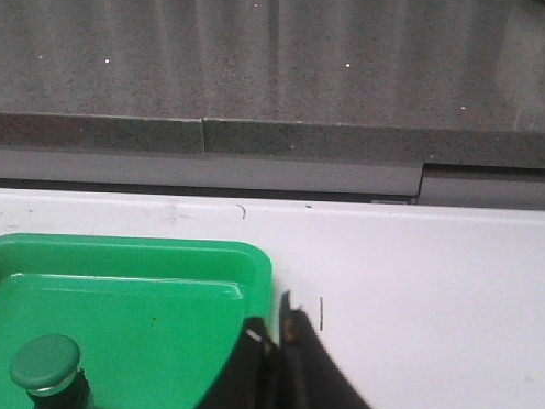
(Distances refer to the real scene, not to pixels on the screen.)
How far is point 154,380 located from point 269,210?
0.771 ft

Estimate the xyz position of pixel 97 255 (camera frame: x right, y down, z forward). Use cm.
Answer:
(-15.3, 4.5, 47.2)

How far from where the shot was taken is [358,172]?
1.883 feet

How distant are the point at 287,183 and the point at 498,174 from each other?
0.716 feet

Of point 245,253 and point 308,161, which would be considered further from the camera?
point 308,161

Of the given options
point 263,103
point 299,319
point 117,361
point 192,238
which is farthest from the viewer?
point 263,103

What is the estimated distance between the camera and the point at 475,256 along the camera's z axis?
1.675 ft

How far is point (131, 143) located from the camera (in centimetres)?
55.7

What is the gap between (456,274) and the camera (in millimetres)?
490

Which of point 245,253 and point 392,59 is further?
point 392,59

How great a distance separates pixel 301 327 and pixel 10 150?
55.9cm

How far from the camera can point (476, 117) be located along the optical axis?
0.547 metres

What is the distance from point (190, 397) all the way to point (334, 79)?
39.6 centimetres

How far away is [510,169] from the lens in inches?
22.04

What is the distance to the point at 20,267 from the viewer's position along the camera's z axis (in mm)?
479

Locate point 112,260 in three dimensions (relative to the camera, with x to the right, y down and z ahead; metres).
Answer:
(-0.140, 0.049, 0.473)

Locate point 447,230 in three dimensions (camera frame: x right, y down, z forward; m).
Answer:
(0.175, 0.026, 0.545)

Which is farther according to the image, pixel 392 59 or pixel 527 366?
pixel 392 59

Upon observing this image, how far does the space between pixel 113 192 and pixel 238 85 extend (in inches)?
7.29

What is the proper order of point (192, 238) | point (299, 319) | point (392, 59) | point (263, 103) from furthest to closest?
point (392, 59)
point (263, 103)
point (192, 238)
point (299, 319)

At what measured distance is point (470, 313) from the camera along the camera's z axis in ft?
1.475

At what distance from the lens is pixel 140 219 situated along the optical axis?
22.04 inches

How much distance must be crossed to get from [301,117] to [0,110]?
305 mm
